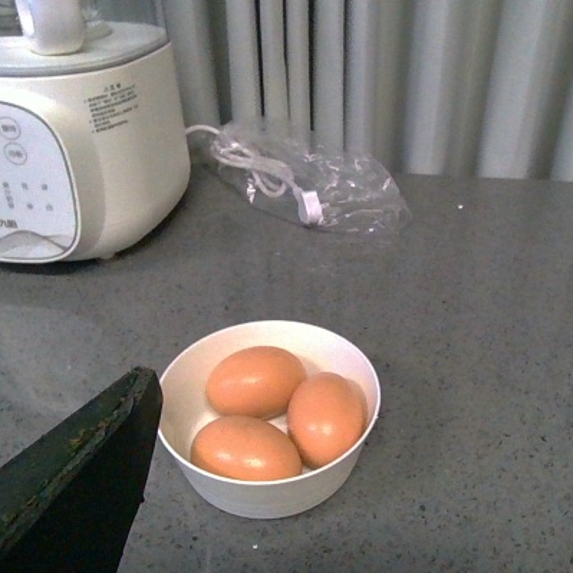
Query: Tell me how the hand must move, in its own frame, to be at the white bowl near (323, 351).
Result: Left by 0.016 m, down by 0.152 m, forward by 0.196 m
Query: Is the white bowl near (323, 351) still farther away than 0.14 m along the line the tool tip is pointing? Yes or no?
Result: Yes
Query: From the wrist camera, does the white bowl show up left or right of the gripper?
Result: Left
